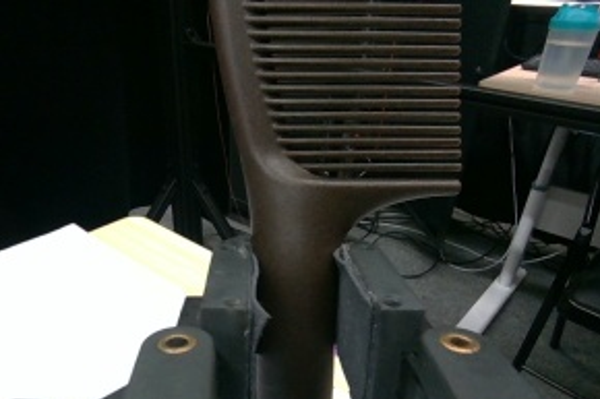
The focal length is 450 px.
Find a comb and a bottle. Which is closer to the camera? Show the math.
Comb: pixel (356, 94), depth ≈ 7.9 cm
Bottle: pixel (570, 46), depth ≈ 86.3 cm
Depths: 7.9 < 86.3
Answer: comb
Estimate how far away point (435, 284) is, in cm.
159.9
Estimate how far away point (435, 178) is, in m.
0.082
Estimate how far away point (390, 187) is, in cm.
8.1
